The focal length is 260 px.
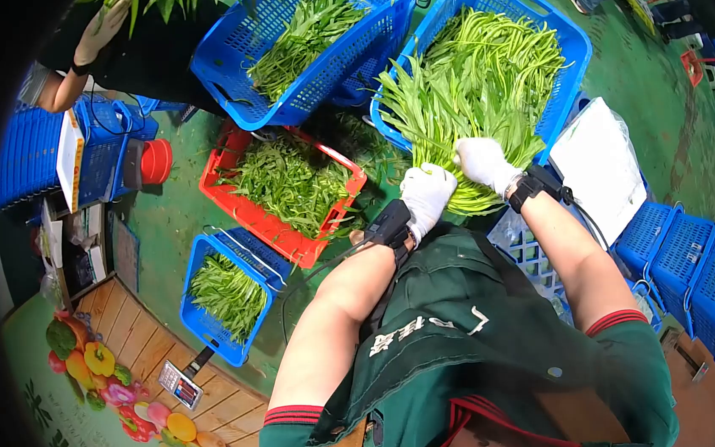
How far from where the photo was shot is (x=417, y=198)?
1.328ft

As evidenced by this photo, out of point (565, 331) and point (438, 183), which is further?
point (438, 183)

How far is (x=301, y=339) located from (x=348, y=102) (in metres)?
0.795

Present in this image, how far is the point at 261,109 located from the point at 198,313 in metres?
1.158

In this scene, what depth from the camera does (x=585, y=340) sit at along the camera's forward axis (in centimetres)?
13.2

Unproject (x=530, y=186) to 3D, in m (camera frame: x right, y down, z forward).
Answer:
(0.242, -0.058, 0.310)

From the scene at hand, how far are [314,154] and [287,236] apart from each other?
35.1cm

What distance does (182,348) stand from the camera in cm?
183.9

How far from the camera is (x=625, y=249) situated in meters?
0.733

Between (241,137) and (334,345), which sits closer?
(334,345)

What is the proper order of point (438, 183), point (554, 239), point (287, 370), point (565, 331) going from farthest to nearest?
point (438, 183) → point (554, 239) → point (287, 370) → point (565, 331)

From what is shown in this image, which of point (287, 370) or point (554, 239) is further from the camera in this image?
point (554, 239)

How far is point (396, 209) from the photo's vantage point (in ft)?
1.107

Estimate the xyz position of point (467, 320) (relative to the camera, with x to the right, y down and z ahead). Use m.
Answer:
(0.090, 0.080, 0.192)

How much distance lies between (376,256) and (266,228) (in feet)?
2.638

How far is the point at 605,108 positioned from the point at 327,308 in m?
1.233

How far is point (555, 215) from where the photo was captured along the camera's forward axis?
279 millimetres

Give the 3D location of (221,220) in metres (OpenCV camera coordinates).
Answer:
(-0.813, -0.029, 1.407)

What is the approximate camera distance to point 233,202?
41.00 inches

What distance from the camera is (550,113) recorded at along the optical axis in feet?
1.701

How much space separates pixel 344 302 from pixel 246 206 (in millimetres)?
938

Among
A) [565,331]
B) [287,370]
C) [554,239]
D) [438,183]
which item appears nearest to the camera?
[565,331]

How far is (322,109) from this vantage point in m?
1.139
